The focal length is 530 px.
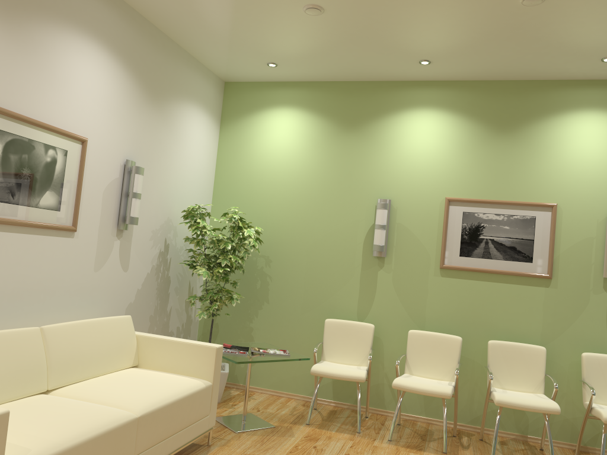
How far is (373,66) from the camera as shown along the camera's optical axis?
506 centimetres

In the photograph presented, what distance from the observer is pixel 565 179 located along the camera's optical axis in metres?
4.85

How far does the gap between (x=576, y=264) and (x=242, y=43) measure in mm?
3643

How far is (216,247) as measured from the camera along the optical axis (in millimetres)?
5037

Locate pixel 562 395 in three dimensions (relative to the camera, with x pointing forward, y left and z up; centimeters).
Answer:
(471, -232, -151)

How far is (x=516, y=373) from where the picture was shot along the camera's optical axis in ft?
15.2

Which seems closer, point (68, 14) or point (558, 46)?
point (68, 14)

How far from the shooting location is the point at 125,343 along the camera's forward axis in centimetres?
389

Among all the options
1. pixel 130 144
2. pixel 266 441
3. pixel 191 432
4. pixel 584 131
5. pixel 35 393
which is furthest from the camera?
pixel 584 131

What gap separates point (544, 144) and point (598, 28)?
126cm

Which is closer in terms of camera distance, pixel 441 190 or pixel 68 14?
pixel 68 14

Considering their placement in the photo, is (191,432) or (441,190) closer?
(191,432)

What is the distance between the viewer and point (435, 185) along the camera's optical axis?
5186mm

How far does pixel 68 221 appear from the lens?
3.78 metres

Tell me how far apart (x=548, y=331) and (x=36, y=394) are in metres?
4.16

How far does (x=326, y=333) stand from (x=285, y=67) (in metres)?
2.70

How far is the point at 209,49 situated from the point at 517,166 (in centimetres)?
314

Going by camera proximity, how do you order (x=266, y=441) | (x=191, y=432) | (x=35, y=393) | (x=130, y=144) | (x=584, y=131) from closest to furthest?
(x=35, y=393) → (x=191, y=432) → (x=266, y=441) → (x=130, y=144) → (x=584, y=131)

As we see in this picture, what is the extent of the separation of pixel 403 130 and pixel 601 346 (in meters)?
2.69

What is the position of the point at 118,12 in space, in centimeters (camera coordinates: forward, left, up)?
(412, 145, 169)

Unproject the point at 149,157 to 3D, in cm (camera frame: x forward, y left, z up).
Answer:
(467, 137, 62)

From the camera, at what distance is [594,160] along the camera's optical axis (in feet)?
15.7

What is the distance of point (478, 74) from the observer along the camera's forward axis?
16.4ft
